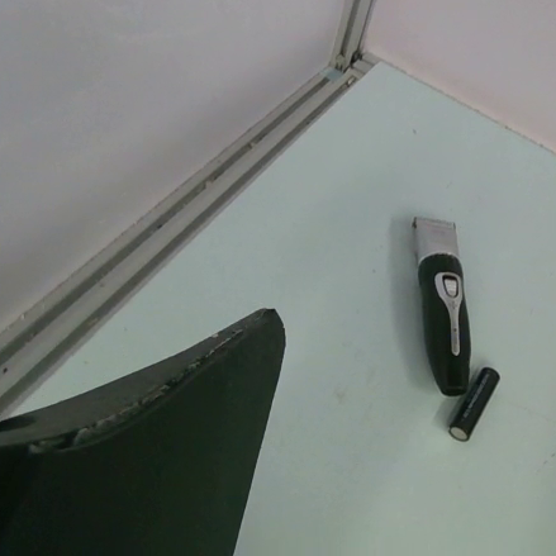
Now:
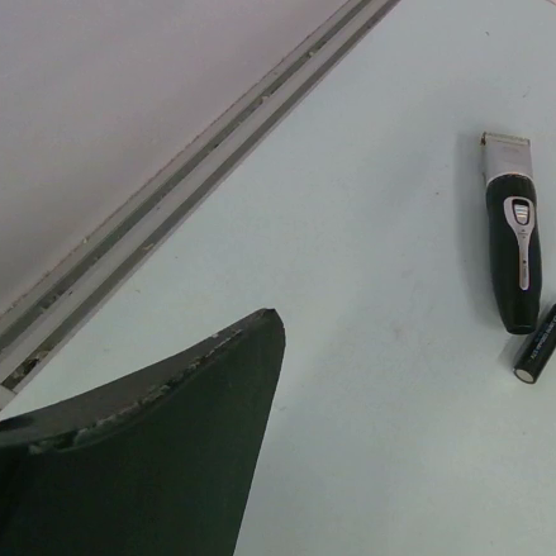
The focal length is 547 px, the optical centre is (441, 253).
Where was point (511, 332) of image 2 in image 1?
[444, 394]
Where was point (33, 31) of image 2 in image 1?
[11, 118]
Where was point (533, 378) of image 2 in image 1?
[467, 435]
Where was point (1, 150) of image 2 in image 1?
out of view
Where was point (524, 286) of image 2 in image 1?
[456, 352]
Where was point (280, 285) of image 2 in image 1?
hidden
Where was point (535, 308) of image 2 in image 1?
[465, 371]
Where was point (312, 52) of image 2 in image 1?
[253, 143]
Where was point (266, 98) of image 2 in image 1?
[210, 183]
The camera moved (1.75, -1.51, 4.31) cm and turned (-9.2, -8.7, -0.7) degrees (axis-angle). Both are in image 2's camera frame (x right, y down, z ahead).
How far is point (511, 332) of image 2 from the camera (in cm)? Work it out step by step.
Same point in image 1: (444, 394)
Lens distortion: small
Corrected for the turn = (444, 394) rotated by (9.2, 8.7, 0.7) degrees = (526, 305)
Parallax in y = 305 - 332 = -27 px
Pixels from centre = 305 - 253 = 52 px
Depth = (focal length * move down - pixels from centre * move ahead) / parallax = (547 * (-1.51) - 52 * 4.31) / (-27) = (-825.97 - 224.12) / (-27) = -1050.09 / (-27) = 38.9 cm
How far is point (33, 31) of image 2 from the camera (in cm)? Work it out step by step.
Same point in image 1: (11, 118)
Lens distortion: too large to triangulate
Depth by eye: about 28.7 cm
